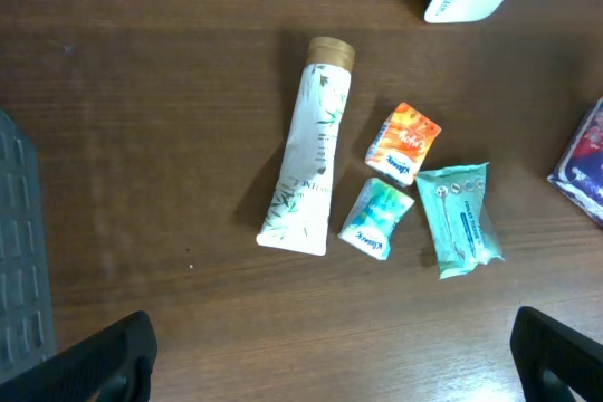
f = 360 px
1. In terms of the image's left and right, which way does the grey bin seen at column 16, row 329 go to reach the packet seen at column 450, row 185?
Right.
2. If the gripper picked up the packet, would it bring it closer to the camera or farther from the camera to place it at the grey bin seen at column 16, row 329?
Closer.
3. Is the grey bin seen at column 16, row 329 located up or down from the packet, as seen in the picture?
Down.
